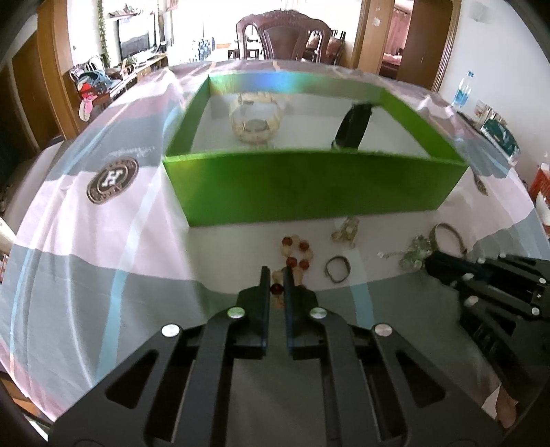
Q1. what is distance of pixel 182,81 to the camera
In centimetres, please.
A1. 44

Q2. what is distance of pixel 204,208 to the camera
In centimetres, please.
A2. 15

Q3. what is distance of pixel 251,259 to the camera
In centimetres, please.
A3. 16

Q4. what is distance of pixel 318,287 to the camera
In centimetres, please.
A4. 15

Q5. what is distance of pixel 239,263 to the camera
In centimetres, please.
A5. 16

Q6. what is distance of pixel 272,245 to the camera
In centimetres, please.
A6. 17

